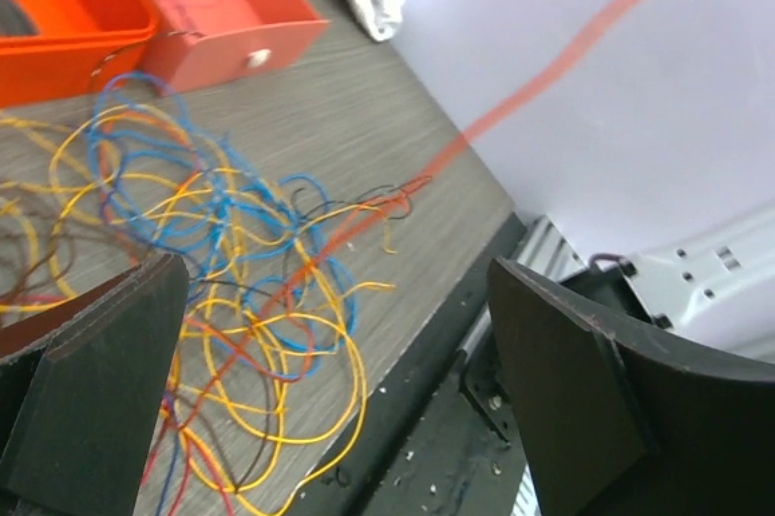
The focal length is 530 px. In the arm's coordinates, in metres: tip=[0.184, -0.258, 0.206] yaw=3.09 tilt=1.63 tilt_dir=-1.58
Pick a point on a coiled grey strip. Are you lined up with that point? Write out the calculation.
Coiled grey strip: pixel (12, 23)
Where the gripper would land if lowered straight down: (108, 455)
Offset right in the picture ≈ -0.147 m
Offset up in the picture ≈ 0.241 m
Picture right, in the arm's axes = (cos(yaw), sin(yaw)) = (cos(3.09), sin(3.09)) = (-0.999, 0.052)
Picture up, in the arm's axes = (-sin(yaw), cos(yaw)) = (-0.052, -0.999)
Move = offset right · picture right + offset up · picture up = -0.147 · (-0.999, 0.052) + 0.241 · (-0.052, -0.999) = (0.134, -0.248) m
Target = tip + move = (0.184, -0.258) + (0.134, -0.248) = (0.318, -0.506) m
Distance to move = √(0.134² + (-0.248)²) = 0.282 m
Lined up (within 0.02 m)? 0.282 ≥ 0.02, so no
